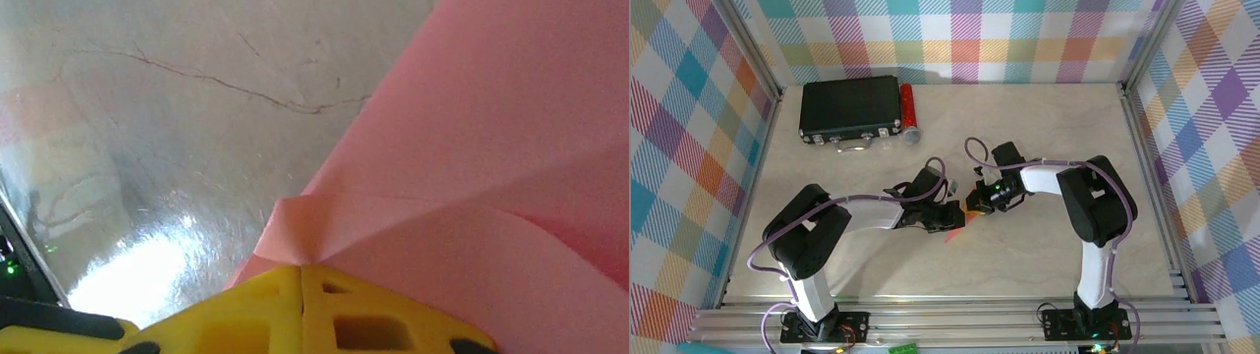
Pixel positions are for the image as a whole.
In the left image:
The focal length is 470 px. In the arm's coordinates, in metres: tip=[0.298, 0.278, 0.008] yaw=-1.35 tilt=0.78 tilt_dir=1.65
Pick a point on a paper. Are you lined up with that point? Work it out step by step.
Paper: pixel (516, 90)
Going straight down, the gripper lands at: (310, 287)
Gap right in the image ~ 0.036 m
Gap up in the image ~ 0.049 m
Image right, in the arm's axes = (cos(yaw), sin(yaw)) = (cos(-1.35), sin(-1.35)) = (0.219, -0.976)
Image up, in the arm's axes = (-sin(yaw), cos(yaw)) = (0.976, 0.219)
Move = gap right * image right + gap up * image up = 0.036 * (0.219, -0.976) + 0.049 * (0.976, 0.219) = (0.056, -0.024) m
Goal = tip + move = (0.298, 0.278) + (0.056, -0.024) = (0.354, 0.254) m
Distance to move = sqrt(0.056**2 + (-0.024)**2) = 0.061 m
Lined up (within 0.02 m)? 0.061 >= 0.02, so no
